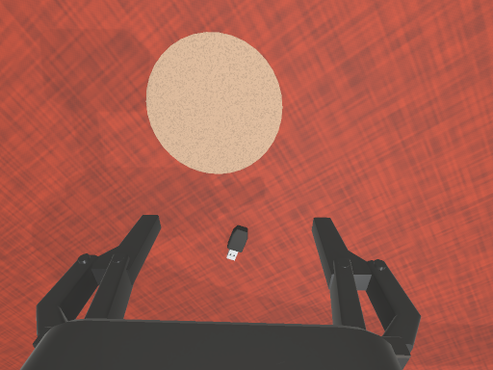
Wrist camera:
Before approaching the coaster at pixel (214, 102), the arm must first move 20 millimeters left and 49 millimeters up.
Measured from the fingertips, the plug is 89 millimeters away.
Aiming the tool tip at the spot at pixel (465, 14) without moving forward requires 143 millimeters right and 103 millimeters up.
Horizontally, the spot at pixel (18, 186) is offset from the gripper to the left.
